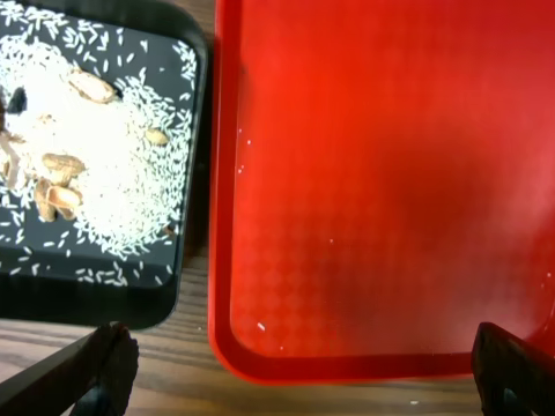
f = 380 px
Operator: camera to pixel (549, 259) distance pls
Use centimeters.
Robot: It's 29.0 centimeters away.
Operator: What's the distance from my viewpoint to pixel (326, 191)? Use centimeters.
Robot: Somewhere near 26.3 centimeters.
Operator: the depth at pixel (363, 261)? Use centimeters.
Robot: Roughly 27.7 centimeters from the viewpoint.
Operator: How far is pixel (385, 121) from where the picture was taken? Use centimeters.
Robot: Looks like 25.5 centimeters.
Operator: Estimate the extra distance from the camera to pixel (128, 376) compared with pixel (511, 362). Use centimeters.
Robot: 2.2 centimeters farther.
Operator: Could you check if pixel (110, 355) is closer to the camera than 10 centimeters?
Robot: yes
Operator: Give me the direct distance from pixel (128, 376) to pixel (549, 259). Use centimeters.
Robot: I'd say 32.5 centimeters.
